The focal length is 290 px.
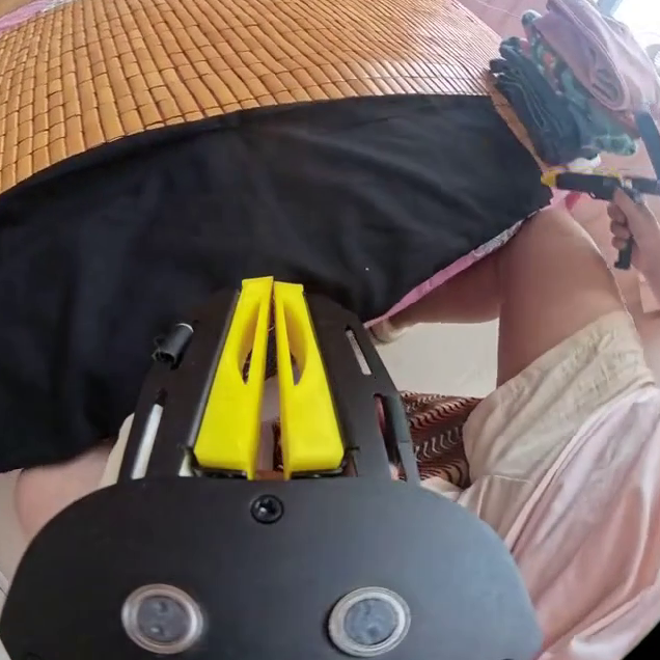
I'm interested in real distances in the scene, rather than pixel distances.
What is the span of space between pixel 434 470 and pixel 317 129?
43.2 centimetres

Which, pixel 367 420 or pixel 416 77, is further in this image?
pixel 416 77

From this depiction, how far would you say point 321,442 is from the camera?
0.069 meters

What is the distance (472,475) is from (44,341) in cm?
43.3

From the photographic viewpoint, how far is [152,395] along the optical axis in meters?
0.068

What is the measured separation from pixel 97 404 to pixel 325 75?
49.8 cm

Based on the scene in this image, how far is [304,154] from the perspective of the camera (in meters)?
0.282

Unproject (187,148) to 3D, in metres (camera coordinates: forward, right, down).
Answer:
(0.240, -0.146, -0.188)

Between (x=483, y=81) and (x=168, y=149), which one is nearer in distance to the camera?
(x=168, y=149)

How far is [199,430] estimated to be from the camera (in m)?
0.066

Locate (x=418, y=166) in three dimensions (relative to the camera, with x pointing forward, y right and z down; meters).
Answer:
(0.328, 0.121, -0.201)

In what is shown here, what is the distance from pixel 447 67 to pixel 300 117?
1.428 feet

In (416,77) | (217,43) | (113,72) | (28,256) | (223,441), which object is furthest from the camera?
(416,77)

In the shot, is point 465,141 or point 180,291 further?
point 465,141

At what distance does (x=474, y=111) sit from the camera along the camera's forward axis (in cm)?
40.4

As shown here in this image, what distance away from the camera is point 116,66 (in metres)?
0.227

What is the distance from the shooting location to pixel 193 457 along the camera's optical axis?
63 millimetres

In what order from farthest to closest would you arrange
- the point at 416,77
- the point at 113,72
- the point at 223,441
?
the point at 416,77 → the point at 113,72 → the point at 223,441

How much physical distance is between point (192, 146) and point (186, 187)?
0.055 meters

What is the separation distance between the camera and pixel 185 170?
0.780ft

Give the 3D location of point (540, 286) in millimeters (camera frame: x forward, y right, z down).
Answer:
(346, 290, -45)

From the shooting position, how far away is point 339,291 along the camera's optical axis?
0.902 ft

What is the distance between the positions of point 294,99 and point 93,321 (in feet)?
1.176
